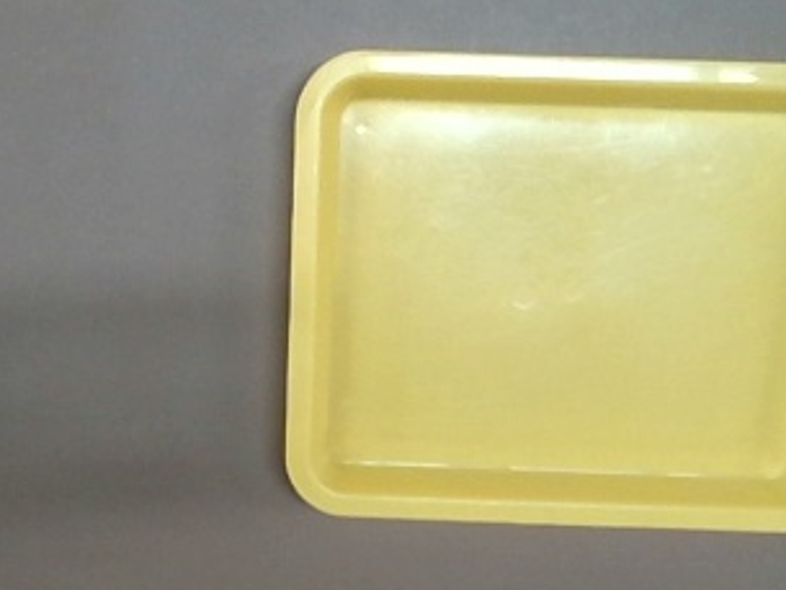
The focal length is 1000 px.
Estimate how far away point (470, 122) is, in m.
0.563
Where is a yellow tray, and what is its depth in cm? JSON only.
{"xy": [586, 73], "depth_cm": 53.5}
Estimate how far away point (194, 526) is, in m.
0.630
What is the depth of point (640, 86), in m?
0.539
